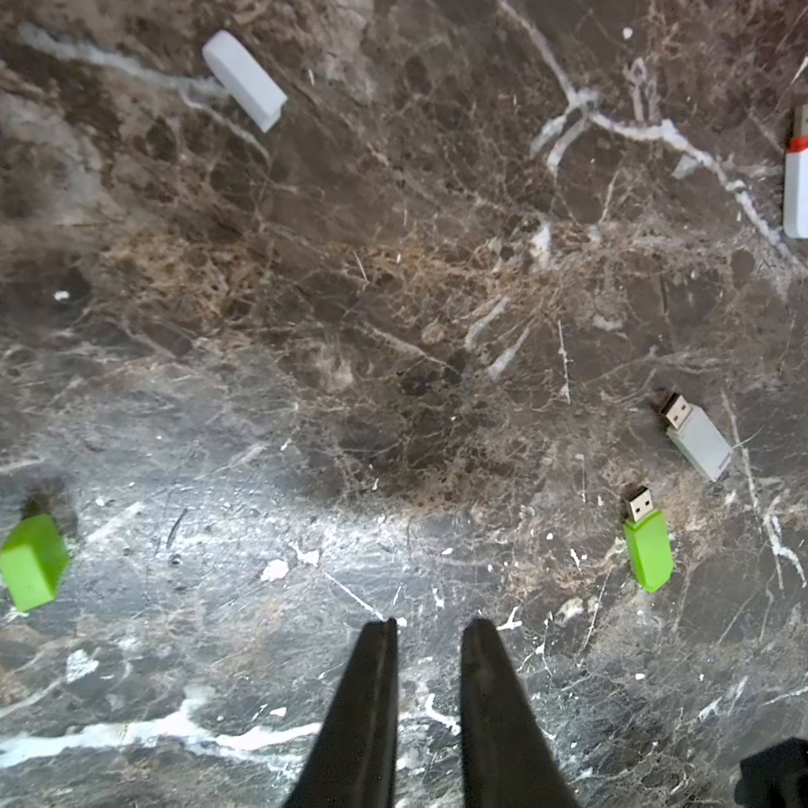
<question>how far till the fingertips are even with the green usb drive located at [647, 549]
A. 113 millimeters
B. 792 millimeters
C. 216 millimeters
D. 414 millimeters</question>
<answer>A</answer>
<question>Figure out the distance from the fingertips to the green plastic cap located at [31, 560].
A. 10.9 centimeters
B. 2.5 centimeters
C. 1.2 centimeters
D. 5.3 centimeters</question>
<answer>A</answer>
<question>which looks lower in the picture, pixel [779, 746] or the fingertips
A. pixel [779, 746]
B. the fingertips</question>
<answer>A</answer>
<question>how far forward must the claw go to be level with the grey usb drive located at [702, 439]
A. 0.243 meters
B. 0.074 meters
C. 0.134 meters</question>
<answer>C</answer>
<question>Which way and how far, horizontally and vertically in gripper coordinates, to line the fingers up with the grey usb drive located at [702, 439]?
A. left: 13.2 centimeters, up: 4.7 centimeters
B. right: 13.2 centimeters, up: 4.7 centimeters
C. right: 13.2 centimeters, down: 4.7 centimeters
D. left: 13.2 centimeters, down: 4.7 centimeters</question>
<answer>C</answer>
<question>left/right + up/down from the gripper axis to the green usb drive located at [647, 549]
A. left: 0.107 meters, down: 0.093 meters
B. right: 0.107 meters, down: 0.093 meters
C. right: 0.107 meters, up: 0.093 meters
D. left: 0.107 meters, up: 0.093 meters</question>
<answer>B</answer>
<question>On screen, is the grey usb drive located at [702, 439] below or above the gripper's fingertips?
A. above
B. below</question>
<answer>A</answer>
